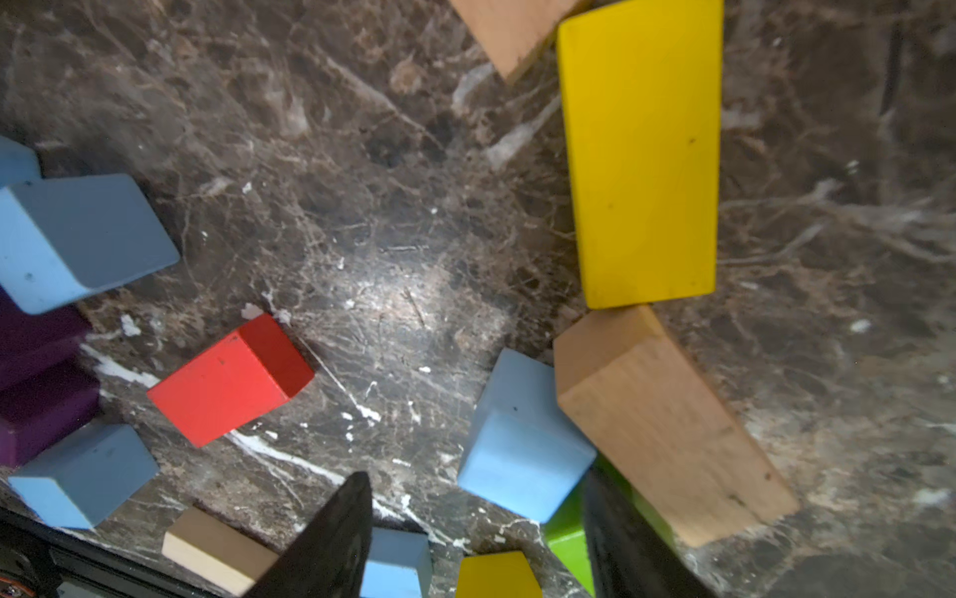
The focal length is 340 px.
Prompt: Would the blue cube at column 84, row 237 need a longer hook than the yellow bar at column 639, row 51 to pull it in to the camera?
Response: yes

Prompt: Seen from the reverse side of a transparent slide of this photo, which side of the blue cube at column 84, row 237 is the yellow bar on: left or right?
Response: left

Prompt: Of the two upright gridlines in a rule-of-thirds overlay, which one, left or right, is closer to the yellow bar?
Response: right

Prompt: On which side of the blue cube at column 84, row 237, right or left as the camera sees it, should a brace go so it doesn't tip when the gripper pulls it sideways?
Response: right

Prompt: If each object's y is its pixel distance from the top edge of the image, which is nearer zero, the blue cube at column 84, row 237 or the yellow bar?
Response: the yellow bar

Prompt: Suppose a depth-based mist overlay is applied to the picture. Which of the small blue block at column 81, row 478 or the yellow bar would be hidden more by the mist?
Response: the small blue block

